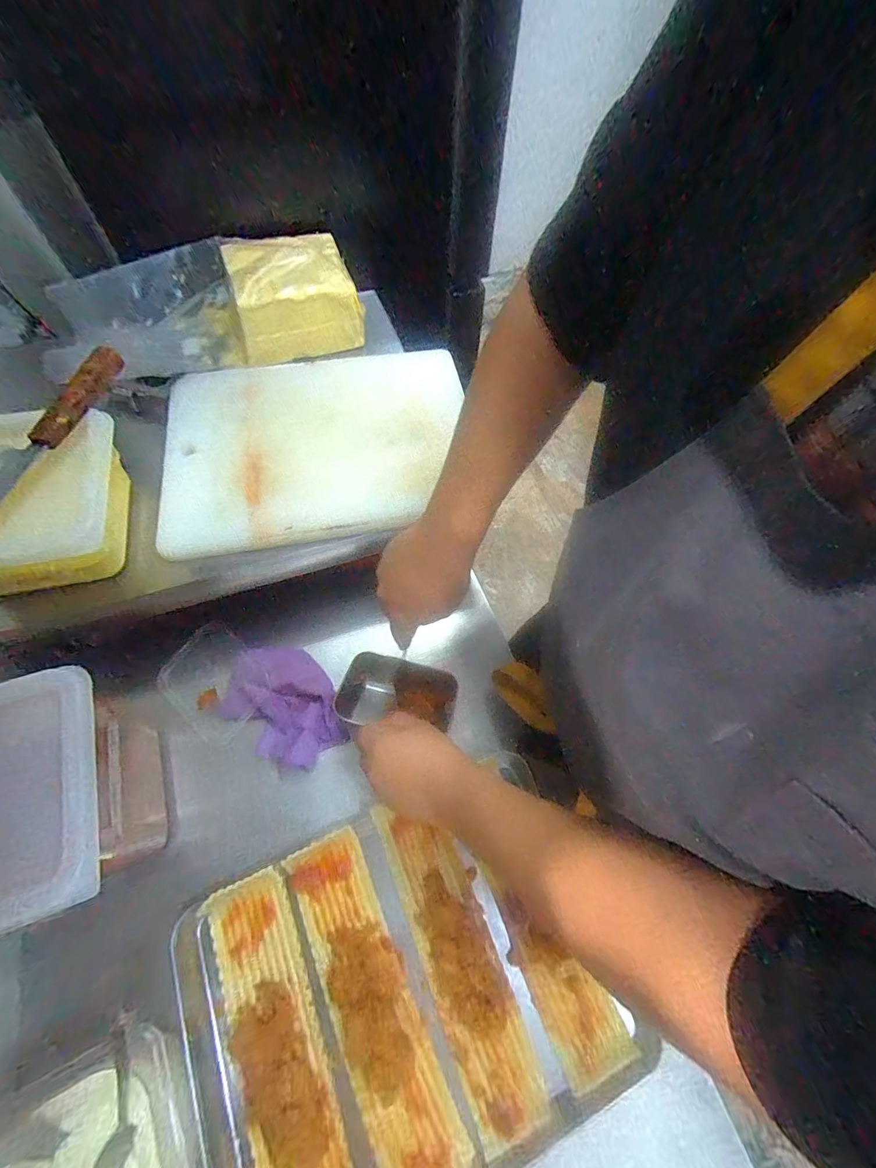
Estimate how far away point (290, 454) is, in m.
0.565
